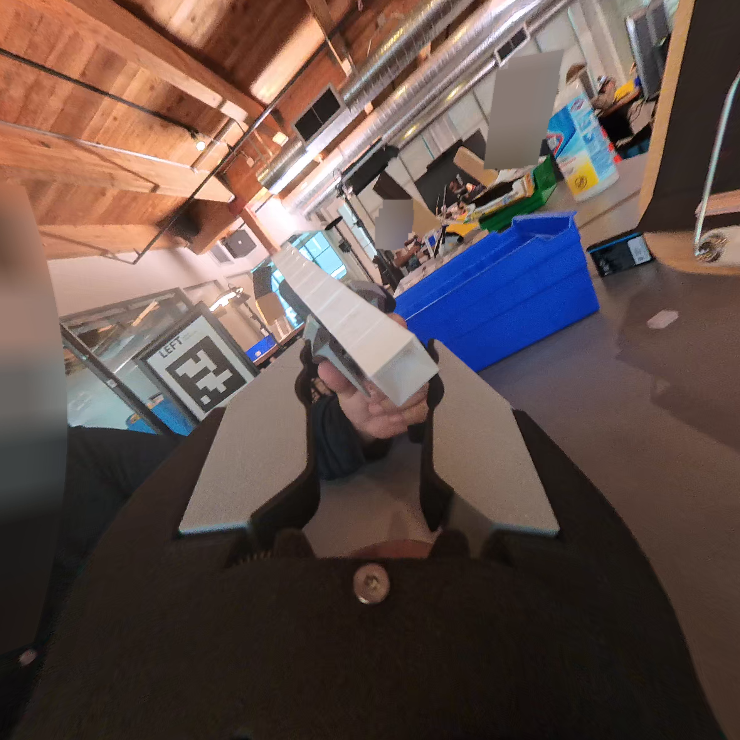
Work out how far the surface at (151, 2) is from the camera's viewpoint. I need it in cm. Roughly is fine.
I'd estimate 235 cm.
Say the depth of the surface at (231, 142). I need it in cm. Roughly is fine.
The surface at (231, 142) sits about 419 cm away.
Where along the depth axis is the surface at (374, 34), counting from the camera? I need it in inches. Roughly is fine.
Close to 157 in.
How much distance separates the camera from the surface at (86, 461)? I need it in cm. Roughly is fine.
I'd say 39 cm.
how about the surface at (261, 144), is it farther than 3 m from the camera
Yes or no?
Yes
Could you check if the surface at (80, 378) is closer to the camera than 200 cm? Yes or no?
No
